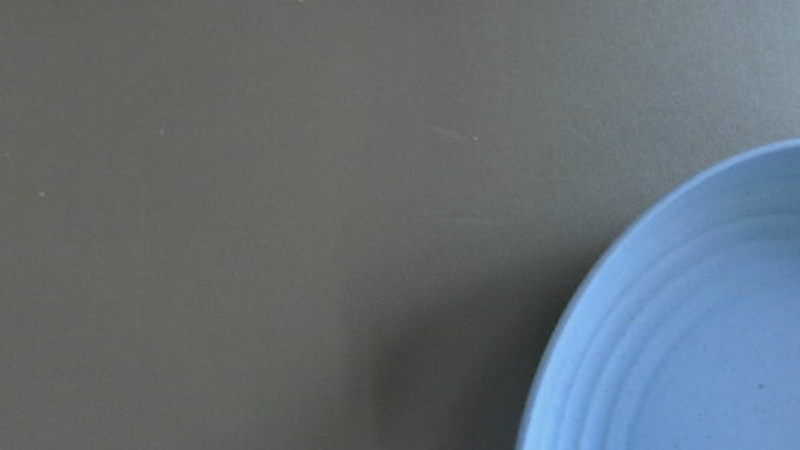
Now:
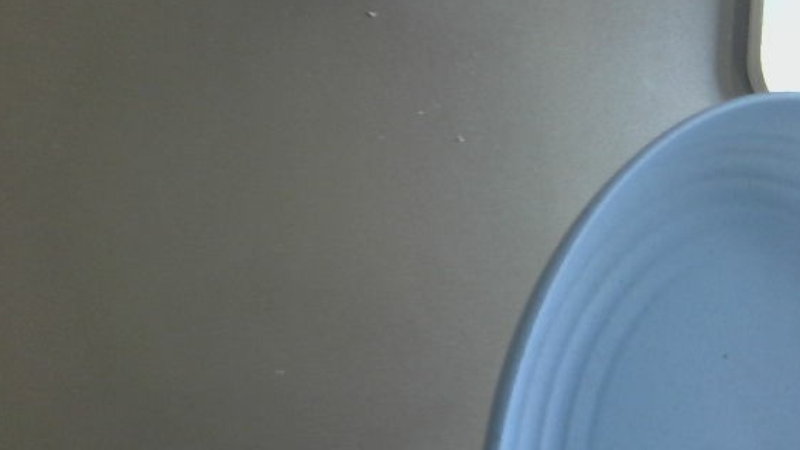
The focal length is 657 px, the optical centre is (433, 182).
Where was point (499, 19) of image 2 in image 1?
out of view
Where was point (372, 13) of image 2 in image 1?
out of view
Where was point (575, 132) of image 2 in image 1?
out of view
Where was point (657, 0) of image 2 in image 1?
out of view
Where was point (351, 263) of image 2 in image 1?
out of view
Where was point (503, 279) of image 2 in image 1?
out of view
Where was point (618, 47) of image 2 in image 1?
out of view
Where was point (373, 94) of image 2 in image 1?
out of view
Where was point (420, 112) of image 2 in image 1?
out of view
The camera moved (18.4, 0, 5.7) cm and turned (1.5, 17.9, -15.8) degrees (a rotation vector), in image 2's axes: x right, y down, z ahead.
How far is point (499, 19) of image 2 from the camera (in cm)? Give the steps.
Same point in image 1: out of view, so can't triangulate
Depth by eye ≈ 31.7 cm
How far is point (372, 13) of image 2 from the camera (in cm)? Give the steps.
Same point in image 1: out of view, so can't triangulate
Depth by eye ≈ 28.1 cm
